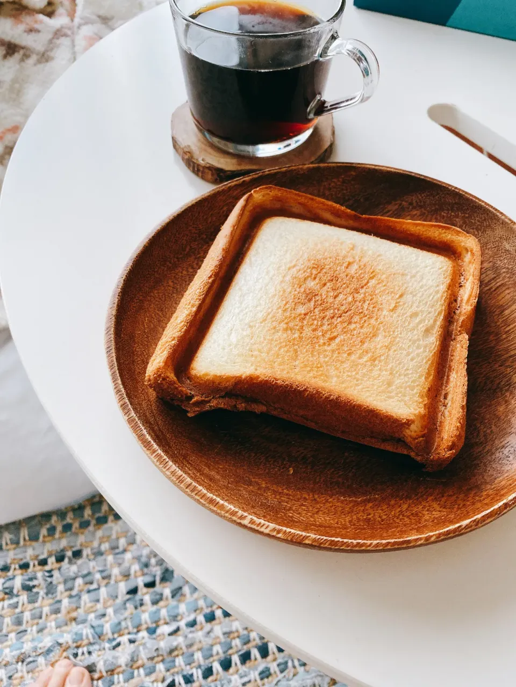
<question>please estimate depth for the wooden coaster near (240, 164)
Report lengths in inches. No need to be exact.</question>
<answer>Roughly 17 in</answer>
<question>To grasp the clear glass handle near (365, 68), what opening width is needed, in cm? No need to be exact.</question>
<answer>Roughly 3 cm</answer>
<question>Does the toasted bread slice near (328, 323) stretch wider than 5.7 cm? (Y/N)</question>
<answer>Y</answer>
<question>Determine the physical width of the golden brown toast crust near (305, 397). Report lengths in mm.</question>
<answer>Roughly 126 mm</answer>
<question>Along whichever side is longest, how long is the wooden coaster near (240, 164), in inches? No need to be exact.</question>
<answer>Roughly 3 in</answer>
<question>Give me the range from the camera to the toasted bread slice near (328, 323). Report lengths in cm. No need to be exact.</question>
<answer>Roughly 35 cm</answer>
